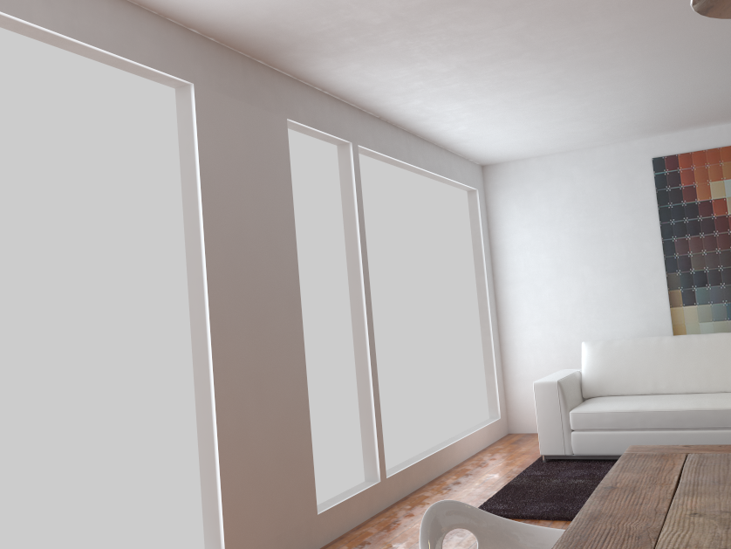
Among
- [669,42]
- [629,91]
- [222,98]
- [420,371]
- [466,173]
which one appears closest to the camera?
[222,98]

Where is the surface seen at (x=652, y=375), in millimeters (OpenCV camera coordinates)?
(2141, 753, 5828)

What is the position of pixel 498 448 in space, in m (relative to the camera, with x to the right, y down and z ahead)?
(1.10, 1.44, 6.48)

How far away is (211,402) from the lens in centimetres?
335

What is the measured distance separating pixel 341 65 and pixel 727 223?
3.93 meters

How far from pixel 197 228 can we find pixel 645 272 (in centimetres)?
456

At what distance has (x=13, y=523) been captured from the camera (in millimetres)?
6845

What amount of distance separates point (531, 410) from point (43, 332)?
475cm

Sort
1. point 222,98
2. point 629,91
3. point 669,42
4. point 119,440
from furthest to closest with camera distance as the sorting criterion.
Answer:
point 119,440, point 629,91, point 669,42, point 222,98

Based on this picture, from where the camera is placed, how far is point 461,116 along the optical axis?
213 inches

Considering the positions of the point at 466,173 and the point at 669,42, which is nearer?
the point at 669,42

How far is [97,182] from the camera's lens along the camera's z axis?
7.99 m

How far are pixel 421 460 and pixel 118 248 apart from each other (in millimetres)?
4390

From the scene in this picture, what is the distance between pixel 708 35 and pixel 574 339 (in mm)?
3358

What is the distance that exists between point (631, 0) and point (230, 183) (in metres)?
2.04

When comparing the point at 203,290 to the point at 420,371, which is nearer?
the point at 203,290

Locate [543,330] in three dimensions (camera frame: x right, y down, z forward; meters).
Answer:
(1.61, 0.51, 7.07)

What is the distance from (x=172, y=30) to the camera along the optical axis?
333cm

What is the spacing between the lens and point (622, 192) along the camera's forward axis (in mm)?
6790

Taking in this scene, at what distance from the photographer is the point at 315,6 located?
3.31 metres

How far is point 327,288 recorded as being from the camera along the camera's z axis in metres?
8.85

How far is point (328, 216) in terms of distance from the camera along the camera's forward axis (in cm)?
889

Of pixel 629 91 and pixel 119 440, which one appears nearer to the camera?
pixel 629 91
